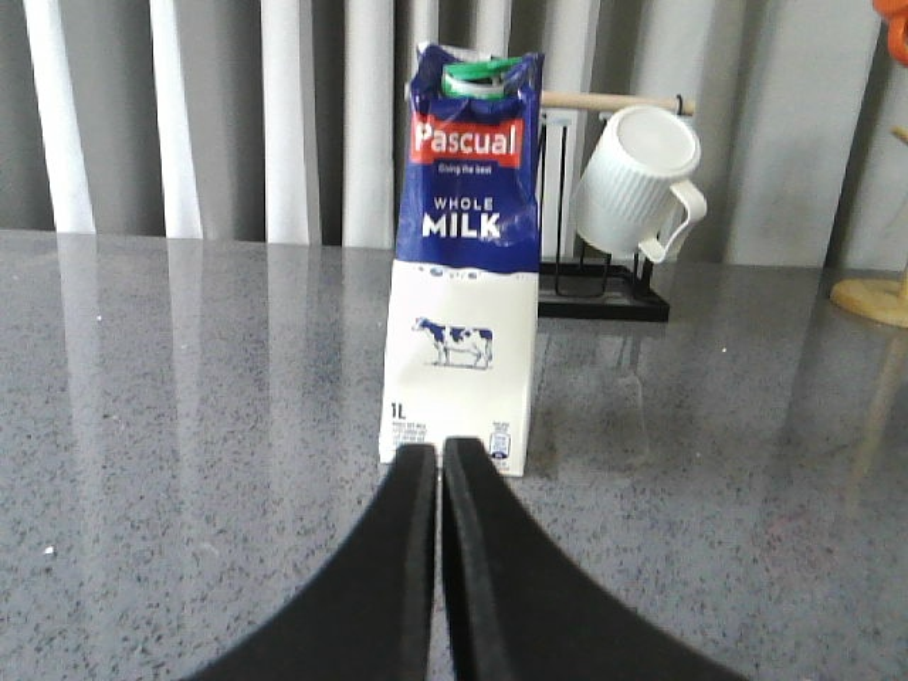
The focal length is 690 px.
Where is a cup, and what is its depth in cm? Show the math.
Position in the image: (632, 187)
Endpoints: (616, 255), (679, 117)
Size in pixels = sqrt((679 - 616)^2 + (255 - 117)^2) = 152 px
Actual size: about 12.1 cm
Distance from the camera = focal length * actual size / size in pixels = 690 * 12.1 / 152 = 54.9 cm
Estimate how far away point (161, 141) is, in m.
0.756
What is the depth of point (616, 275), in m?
0.696
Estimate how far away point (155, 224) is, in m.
0.777
